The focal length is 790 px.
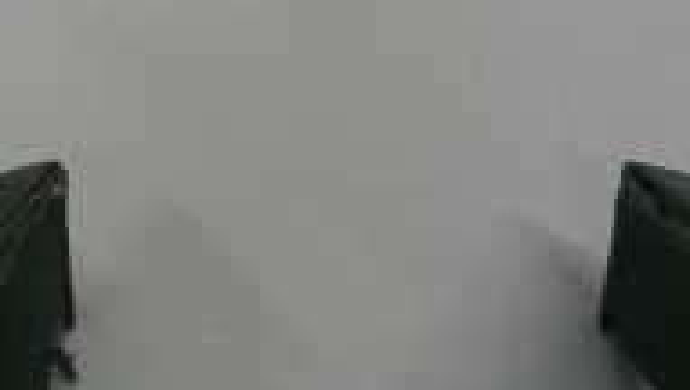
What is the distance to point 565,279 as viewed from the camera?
0.371 feet

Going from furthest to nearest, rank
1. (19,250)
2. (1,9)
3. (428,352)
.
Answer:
(1,9)
(428,352)
(19,250)

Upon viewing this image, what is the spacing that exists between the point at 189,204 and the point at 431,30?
0.051 m

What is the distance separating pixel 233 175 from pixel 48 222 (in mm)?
39

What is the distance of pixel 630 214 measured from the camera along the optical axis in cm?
8.9

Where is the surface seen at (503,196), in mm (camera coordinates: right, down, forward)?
(23, 0, 118)

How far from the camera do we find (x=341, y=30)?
13.0 cm

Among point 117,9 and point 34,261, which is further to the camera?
point 117,9

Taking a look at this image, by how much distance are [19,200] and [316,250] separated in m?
0.046

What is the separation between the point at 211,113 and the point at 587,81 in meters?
0.061

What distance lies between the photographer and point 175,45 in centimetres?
12.6

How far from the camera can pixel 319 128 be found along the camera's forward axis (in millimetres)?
121

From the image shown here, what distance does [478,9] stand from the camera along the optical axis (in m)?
0.135

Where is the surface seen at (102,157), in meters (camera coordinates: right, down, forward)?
(-0.036, -0.006, 0.115)

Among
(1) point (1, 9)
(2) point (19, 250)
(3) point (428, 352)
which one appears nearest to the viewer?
(2) point (19, 250)

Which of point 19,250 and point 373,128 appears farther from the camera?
point 373,128

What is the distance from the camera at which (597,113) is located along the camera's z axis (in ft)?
0.417

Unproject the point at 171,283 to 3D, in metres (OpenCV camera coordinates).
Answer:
(-0.024, 0.012, 0.107)

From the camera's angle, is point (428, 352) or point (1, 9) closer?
point (428, 352)

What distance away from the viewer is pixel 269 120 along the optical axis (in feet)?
0.397

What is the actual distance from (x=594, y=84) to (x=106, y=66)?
0.078 m

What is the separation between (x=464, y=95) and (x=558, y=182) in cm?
2.0

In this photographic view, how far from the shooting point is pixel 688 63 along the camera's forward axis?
0.134 meters
